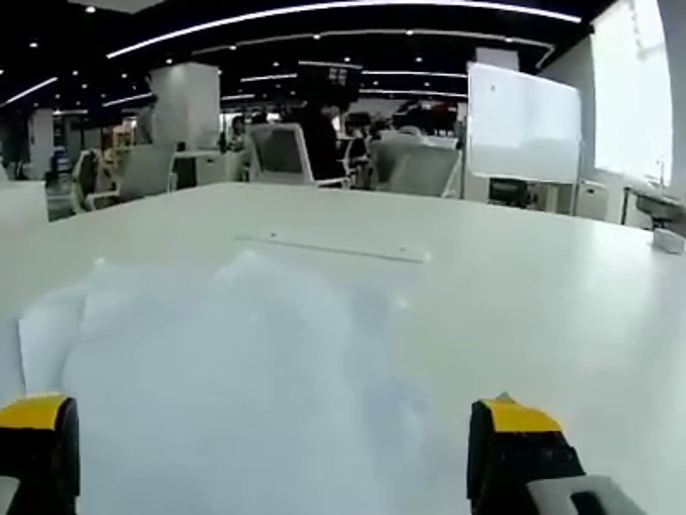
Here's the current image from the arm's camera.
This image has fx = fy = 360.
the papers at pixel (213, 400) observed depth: 20 cm.
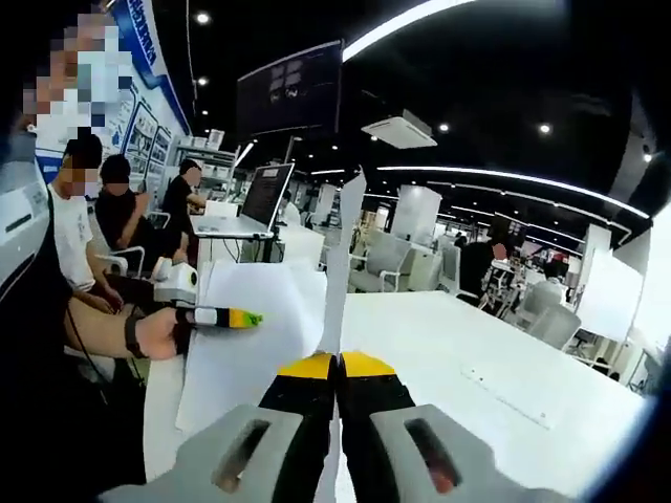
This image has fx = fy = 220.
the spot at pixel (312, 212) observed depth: 535 cm.
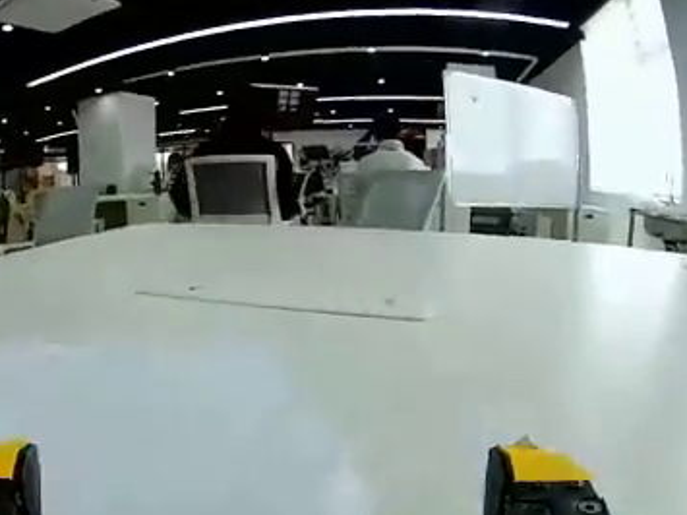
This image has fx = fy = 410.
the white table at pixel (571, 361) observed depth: 26 cm.
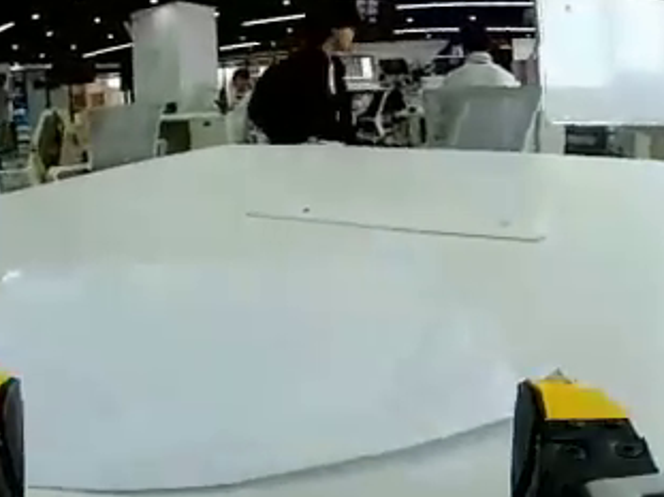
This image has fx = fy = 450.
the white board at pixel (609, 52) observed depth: 153 cm.
